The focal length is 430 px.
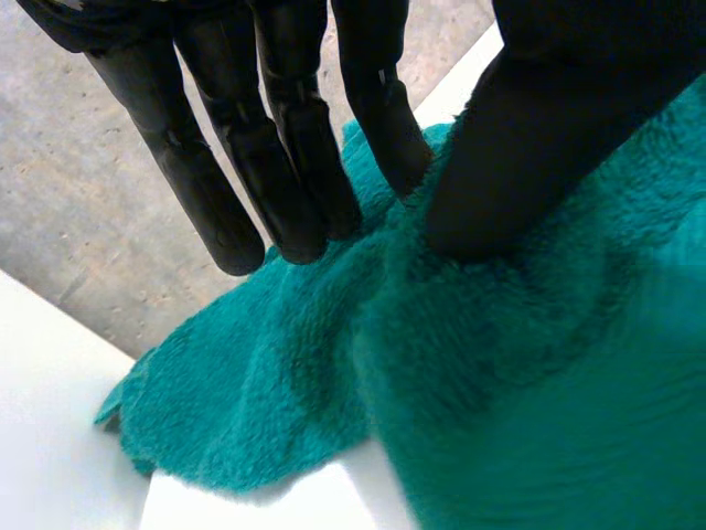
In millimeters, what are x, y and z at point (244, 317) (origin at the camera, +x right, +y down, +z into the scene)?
(-61, 27, 239)

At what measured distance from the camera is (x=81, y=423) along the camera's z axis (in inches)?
11.59

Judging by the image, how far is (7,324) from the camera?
331mm

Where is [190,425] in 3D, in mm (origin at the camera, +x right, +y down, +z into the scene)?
(-83, 79, 217)

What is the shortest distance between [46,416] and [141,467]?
2.73 inches

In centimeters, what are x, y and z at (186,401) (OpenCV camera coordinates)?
(-8.7, 6.9, 22.5)

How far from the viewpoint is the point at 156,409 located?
0.229 meters

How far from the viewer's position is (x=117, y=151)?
41.6 centimetres

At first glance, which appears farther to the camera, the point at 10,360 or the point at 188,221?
the point at 188,221

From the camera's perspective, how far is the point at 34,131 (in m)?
0.393

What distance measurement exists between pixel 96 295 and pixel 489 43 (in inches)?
19.06

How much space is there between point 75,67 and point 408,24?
344 millimetres

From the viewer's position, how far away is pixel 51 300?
1.367 feet

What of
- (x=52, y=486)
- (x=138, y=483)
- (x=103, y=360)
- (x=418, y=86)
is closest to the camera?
(x=52, y=486)

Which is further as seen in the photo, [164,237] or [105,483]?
[164,237]

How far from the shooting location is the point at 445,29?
19.78 inches

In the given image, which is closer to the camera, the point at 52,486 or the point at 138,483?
the point at 52,486

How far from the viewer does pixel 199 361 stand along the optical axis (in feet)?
0.772

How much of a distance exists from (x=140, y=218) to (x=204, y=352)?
0.828 ft

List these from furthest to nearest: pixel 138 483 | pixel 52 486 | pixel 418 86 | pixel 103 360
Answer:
pixel 418 86 > pixel 103 360 > pixel 138 483 > pixel 52 486

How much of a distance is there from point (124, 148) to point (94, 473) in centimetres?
29.3

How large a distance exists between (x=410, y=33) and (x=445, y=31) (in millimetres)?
45

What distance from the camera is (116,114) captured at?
411 millimetres
